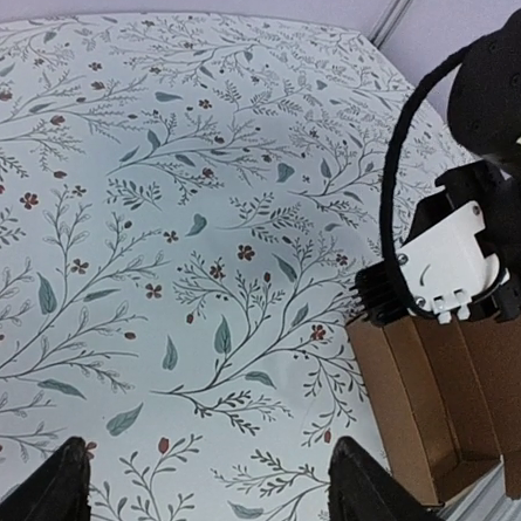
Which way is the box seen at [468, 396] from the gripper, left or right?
right
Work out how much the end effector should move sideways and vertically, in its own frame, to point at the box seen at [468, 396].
right 24.3 cm, then down 16.2 cm
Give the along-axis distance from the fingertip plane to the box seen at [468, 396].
16.1 cm
